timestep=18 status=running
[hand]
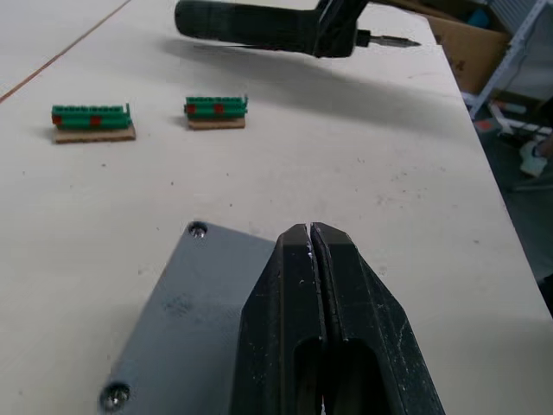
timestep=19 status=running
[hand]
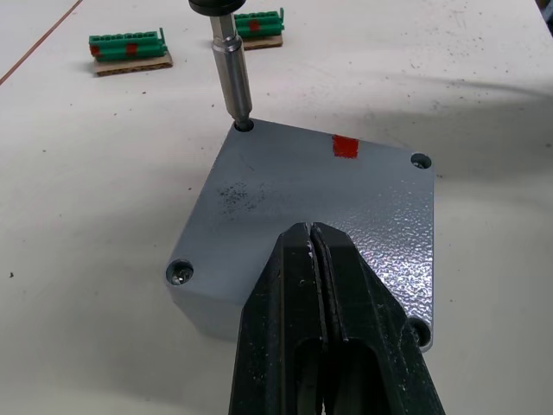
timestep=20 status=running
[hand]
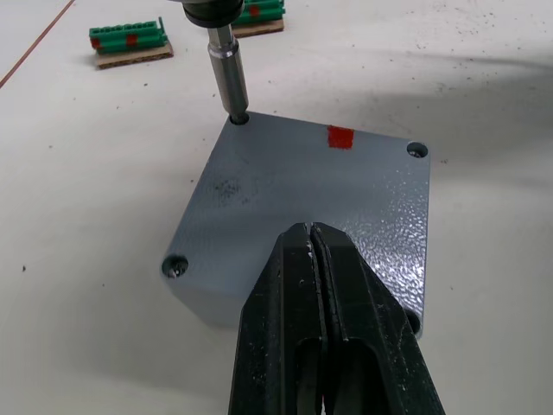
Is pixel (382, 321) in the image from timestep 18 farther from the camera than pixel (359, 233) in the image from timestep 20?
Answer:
No.
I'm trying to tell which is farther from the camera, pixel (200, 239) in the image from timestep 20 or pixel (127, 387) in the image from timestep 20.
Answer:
Pixel (127, 387) in the image from timestep 20.
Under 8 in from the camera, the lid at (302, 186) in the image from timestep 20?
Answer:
Yes.
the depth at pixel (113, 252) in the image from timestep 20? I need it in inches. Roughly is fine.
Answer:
6 in.
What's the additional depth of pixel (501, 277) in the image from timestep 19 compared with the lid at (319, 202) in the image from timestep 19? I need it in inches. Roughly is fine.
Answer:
2 in.
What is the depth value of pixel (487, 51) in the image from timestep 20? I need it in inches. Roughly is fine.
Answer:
10 in.
